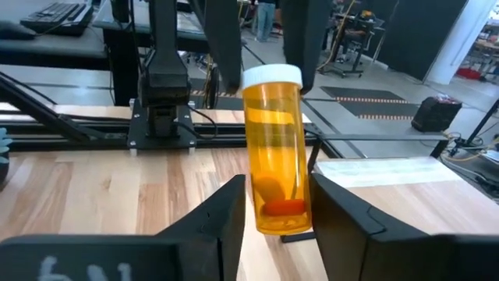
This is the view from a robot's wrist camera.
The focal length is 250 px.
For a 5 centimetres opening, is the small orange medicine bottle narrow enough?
yes
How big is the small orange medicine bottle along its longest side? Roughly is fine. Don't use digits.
six centimetres
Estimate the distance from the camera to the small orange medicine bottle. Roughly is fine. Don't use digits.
nine centimetres
